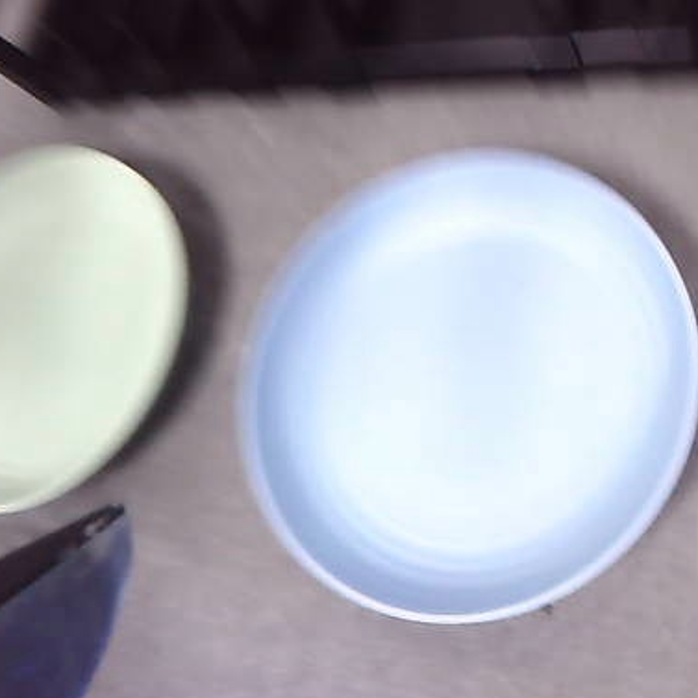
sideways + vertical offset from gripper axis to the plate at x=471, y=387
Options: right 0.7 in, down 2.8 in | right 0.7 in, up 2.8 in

right 0.7 in, down 2.8 in

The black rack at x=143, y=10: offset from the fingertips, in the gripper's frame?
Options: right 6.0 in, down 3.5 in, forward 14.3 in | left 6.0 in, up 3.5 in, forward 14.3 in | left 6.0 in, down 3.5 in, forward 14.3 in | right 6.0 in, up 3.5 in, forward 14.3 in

left 6.0 in, up 3.5 in, forward 14.3 in

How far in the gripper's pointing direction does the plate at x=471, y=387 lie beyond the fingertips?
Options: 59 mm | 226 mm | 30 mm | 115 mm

226 mm

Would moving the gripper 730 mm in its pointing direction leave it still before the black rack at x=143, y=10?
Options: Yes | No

No

